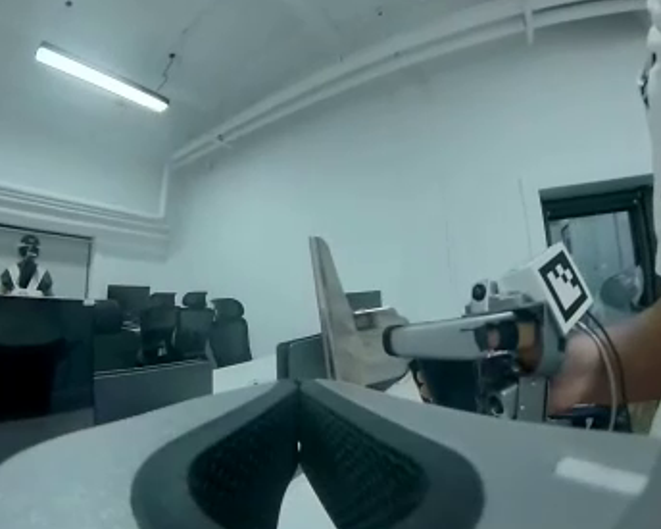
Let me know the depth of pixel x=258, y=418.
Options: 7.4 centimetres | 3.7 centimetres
7.4 centimetres
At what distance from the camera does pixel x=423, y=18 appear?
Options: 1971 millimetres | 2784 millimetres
1971 millimetres
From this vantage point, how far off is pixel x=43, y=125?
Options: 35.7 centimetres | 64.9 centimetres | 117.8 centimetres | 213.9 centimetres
213.9 centimetres
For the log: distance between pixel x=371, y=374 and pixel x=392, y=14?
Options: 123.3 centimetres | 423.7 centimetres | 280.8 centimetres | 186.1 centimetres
280.8 centimetres
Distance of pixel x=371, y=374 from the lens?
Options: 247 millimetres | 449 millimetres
247 millimetres
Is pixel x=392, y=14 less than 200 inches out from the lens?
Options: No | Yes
Yes
